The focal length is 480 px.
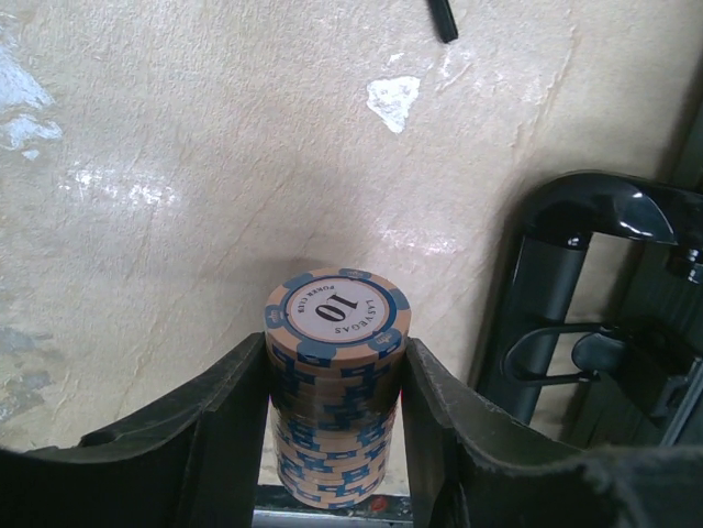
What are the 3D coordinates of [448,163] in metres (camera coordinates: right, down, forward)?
(0.033, -0.034, 0.162)

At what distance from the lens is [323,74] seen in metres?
0.142

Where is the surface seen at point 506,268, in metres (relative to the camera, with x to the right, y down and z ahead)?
(0.057, 0.002, 0.174)

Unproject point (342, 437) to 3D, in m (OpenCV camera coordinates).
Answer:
(-0.003, 0.048, 0.130)

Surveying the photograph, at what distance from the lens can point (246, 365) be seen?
11.3cm

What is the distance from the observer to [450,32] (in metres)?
0.140

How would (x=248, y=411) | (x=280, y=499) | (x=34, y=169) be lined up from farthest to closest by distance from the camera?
(x=280, y=499) > (x=34, y=169) > (x=248, y=411)

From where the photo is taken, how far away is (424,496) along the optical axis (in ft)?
0.317

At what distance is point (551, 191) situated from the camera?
156 mm

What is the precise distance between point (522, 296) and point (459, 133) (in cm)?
6.3

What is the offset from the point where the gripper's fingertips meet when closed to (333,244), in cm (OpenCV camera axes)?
(-0.2, -3.2, 2.1)

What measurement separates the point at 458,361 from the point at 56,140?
0.168m

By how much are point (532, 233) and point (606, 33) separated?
6.8cm

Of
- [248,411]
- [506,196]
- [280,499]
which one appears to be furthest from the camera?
[280,499]

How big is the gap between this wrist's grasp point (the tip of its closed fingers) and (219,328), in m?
0.054

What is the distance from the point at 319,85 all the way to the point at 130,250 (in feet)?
0.268

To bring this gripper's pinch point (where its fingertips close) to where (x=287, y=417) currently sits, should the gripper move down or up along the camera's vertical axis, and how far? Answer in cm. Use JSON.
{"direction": "down", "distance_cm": 1.8}

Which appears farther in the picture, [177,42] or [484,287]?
[484,287]

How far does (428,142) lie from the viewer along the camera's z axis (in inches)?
6.21

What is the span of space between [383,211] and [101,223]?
9.3 cm

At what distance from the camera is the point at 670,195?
13.9 cm

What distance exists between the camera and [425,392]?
97mm

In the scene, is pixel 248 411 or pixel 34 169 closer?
pixel 248 411

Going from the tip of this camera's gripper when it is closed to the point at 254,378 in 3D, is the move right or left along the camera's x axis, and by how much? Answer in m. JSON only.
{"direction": "left", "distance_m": 0.020}

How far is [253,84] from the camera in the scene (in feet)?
0.461

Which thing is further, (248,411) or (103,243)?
(103,243)

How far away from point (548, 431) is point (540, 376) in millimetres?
66
